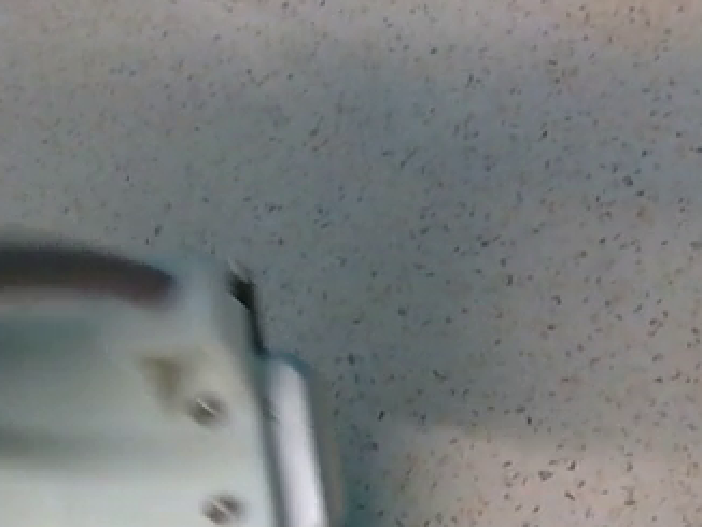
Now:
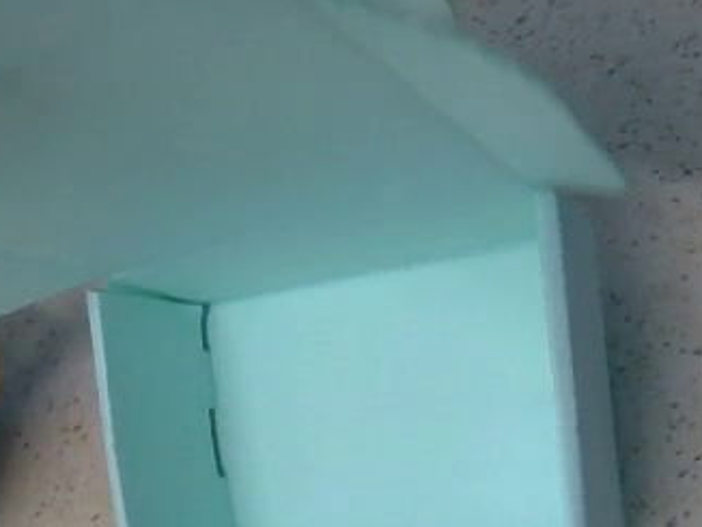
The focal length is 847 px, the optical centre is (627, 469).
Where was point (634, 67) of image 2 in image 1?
[422, 156]
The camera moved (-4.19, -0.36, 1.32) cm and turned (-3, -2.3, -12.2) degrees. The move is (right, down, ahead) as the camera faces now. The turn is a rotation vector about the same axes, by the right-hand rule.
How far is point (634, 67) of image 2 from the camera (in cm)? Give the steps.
Match in image 1: (422, 156)
Lens distortion: small
With the camera's turn undone = (422, 156) rotated by (3, 2.3, 12.2) degrees = (530, 74)
Shift in x = 530 - 634 = -104 px
Pixels from centre = 530 - 627 = -97 px
Depth = (focal length × move right - pixels from centre × move ahead) / shift = (847 × (-4.19) - (-97) × 1.32) / (-104) = (-3548.93 - (-128.04)) / (-104) = -3420.89 / (-104) = 32.9 cm
